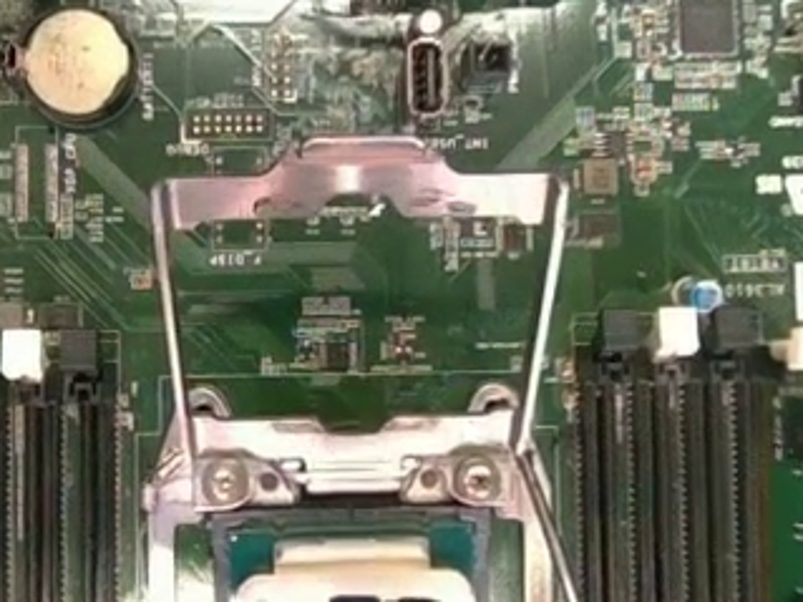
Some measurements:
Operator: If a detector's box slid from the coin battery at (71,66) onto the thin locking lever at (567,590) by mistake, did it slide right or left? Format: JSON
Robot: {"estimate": "right"}
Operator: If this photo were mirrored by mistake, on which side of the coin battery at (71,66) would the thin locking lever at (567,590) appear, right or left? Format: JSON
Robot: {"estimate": "left"}
